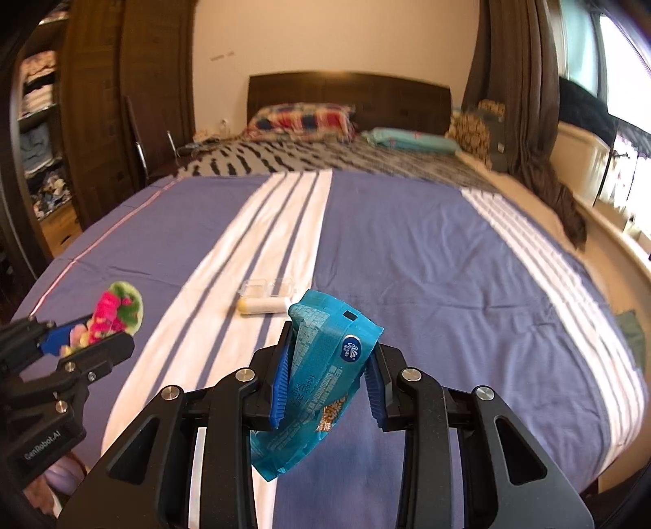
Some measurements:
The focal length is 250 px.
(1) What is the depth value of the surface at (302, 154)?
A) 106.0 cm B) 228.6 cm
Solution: A
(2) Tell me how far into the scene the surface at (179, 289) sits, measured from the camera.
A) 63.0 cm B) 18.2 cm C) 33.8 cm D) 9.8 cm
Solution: C
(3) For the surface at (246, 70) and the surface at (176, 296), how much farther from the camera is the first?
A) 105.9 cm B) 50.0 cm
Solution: A
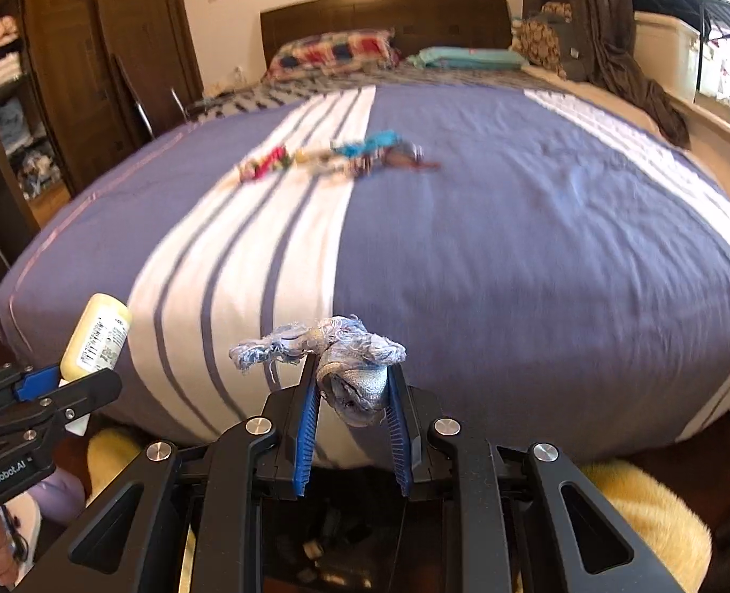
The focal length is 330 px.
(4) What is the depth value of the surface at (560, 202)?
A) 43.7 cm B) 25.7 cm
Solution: B
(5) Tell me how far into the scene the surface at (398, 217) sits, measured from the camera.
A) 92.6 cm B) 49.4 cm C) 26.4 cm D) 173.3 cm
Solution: C
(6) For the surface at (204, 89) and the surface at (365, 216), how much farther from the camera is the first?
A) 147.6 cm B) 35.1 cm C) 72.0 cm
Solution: A
